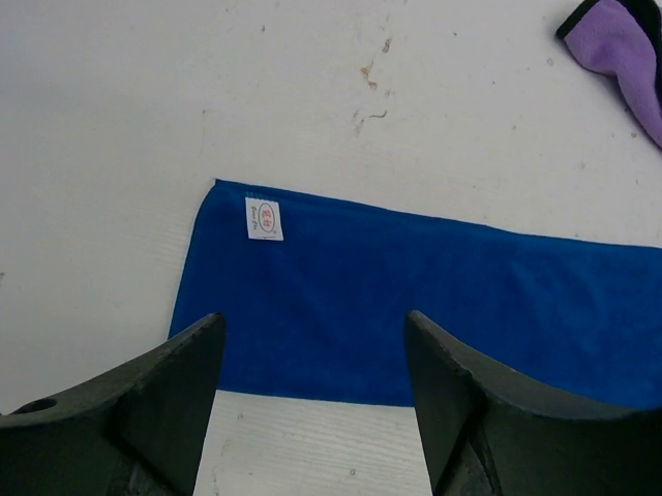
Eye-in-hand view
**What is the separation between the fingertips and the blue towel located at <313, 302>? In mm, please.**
Approx. 156 millimetres.

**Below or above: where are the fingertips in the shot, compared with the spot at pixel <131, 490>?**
Above.

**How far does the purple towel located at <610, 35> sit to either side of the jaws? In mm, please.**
Right: 259 millimetres.

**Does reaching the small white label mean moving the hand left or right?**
Left.

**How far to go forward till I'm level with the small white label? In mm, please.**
Approx. 147 millimetres.

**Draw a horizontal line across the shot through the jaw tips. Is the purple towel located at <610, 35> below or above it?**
Above.

